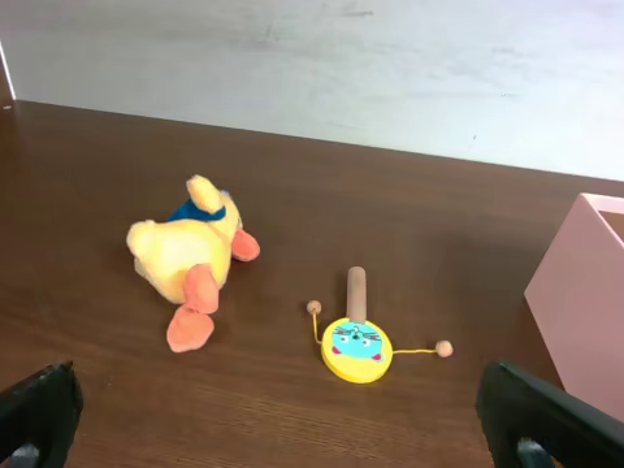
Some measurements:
Tell me how far into the scene the surface at (454, 92) sits, measured from the camera. (in centimetres)

56.0 cm

In this image, which is closer: the surface at (116, 160) or the surface at (7, 268)?

the surface at (7, 268)

If I'm looking through this camera, how far away is the surface at (544, 33)? (in centimetres)

51.1 cm

What's the depth of the surface at (449, 55) in this frame? (in centimetres)

53.4 cm

What's the z-distance of the surface at (27, 165) from the camera? (in centimetres)

47.6 cm

In this image, is the surface at (281, 44) over 120 cm away from the camera? Reply YES or NO.

NO

